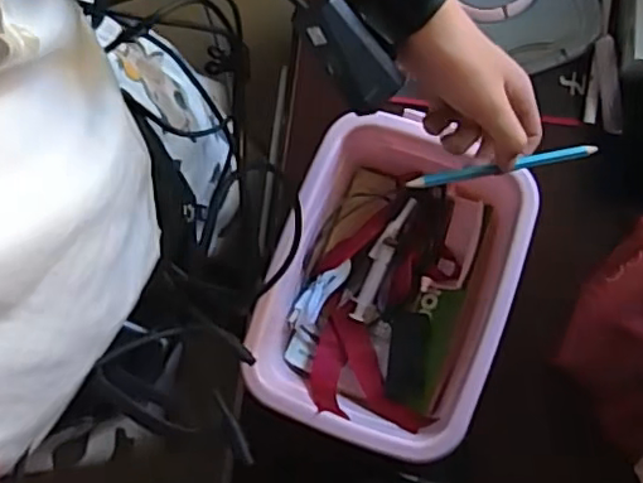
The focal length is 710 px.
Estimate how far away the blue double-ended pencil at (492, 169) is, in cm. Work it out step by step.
Edge pixels: (405, 185), (598, 149)
Physical span parallel to the image plane: about 12.8 cm
Span in the image = sqrt((598 - 405)^2 + (185 - 149)^2) = 196 px
Depth = focal length * physical span / span in the image = 710 * 12.8 / 196 = 46.4 cm
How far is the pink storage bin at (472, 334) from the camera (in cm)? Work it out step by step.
Edge pixels: (418, 118), (302, 424)
Physical span parallel to the image plane: about 27.7 cm
Span in the image = sqrt((418 - 302)^2 + (424 - 118)^2) = 327 px
Depth = focal length * physical span / span in the image = 710 * 27.7 / 327 = 60.1 cm
